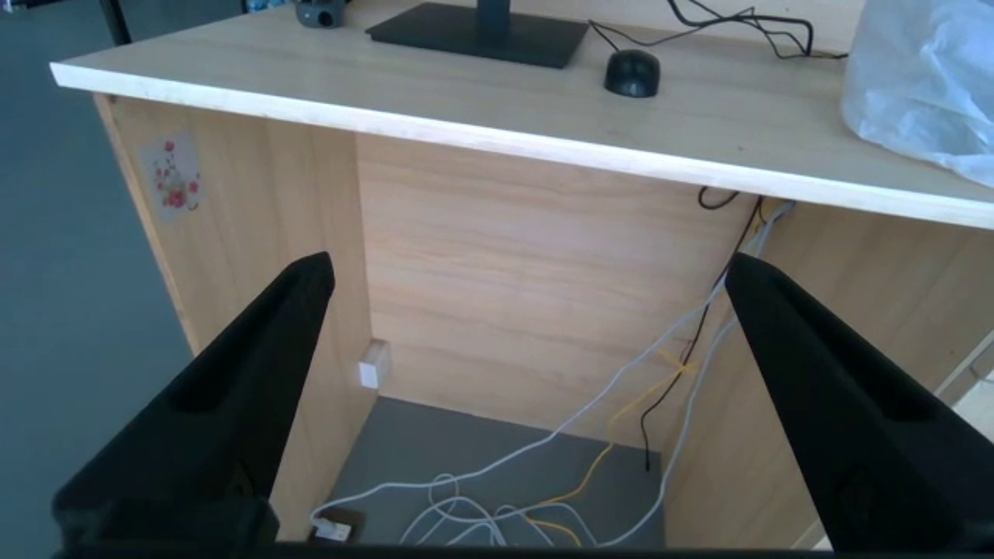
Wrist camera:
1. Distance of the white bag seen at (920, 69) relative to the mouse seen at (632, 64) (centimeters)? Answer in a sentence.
The straight-line distance between the mouse seen at (632, 64) and the white bag seen at (920, 69) is 21.2 cm.
